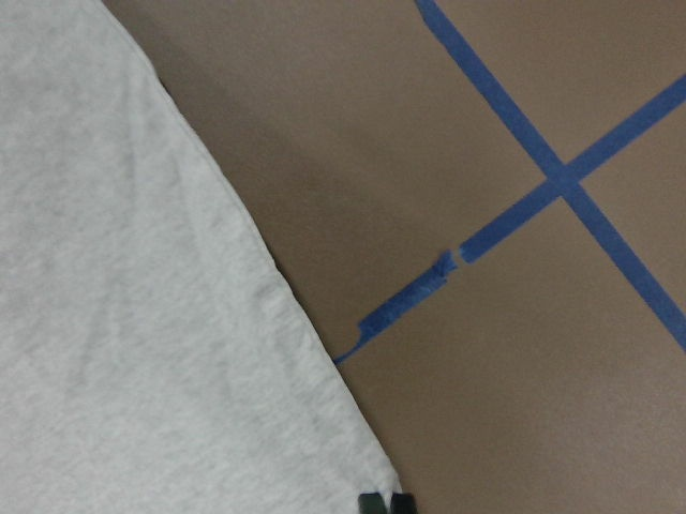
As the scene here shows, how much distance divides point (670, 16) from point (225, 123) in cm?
21.6

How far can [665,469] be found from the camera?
22.2cm

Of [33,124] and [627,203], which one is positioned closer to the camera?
[627,203]

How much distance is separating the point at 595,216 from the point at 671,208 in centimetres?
3.4

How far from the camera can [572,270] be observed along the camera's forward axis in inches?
9.01

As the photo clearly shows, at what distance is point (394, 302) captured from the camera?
0.235 metres

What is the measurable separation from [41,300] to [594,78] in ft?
0.936

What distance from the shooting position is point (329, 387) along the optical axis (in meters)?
0.228

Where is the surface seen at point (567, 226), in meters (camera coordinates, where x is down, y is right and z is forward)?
(-0.013, 0.103, 0.230)

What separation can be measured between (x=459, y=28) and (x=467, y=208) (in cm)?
8.7

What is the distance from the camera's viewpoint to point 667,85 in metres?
0.228

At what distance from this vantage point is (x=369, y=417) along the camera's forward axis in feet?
0.767

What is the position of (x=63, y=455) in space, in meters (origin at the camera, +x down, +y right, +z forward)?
(0.097, -0.136, 0.239)

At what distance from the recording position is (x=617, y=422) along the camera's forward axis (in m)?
0.225

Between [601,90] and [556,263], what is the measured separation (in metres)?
0.084

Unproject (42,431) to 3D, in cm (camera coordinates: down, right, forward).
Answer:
(8.5, -14.7, 24.0)

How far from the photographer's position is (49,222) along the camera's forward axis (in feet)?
0.800

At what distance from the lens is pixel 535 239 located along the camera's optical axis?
231 mm

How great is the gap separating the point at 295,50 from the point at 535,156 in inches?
4.98

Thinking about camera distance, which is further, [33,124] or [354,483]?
[33,124]
